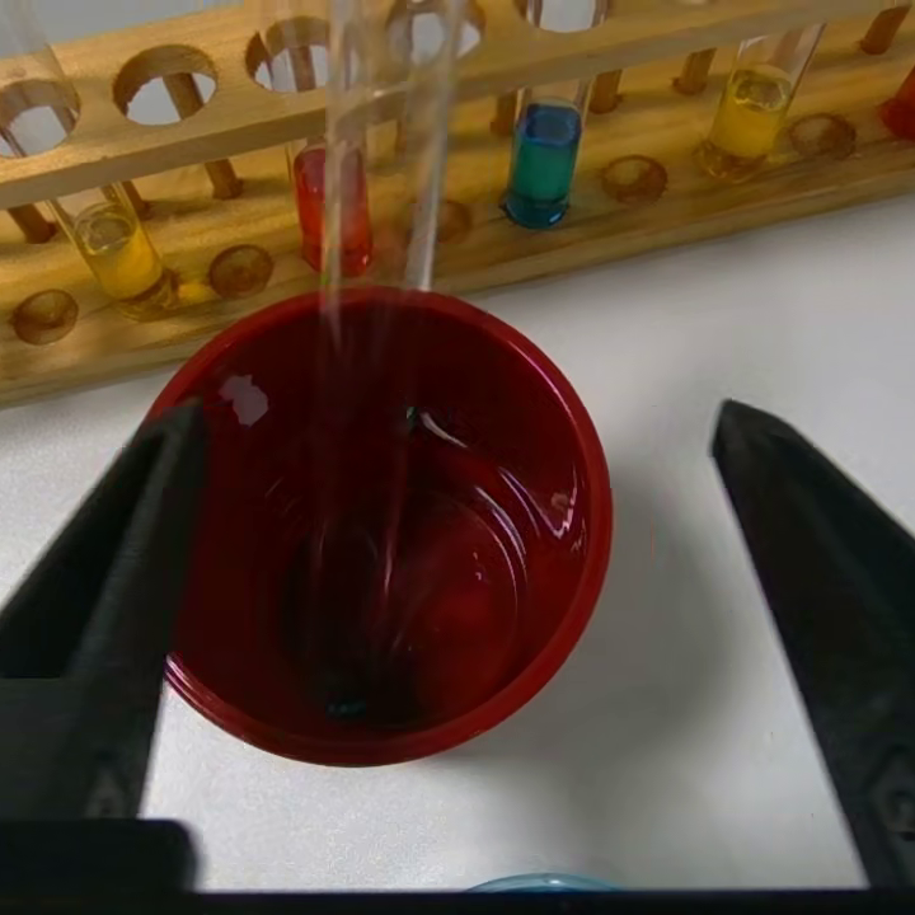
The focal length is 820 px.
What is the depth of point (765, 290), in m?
0.245
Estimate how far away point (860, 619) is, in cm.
8.4
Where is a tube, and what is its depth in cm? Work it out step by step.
Pixel: (770, 61)
Edge pixels: (727, 83), (788, 109)
Size in the image = √((788 - 727)² + (109 - 83)²) = 66 px
Actual size ≈ 1.8 cm
Depth = focal length · actual size / size in the image = 820 · 1.8 / 66 = 22.4 cm
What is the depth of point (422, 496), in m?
0.214
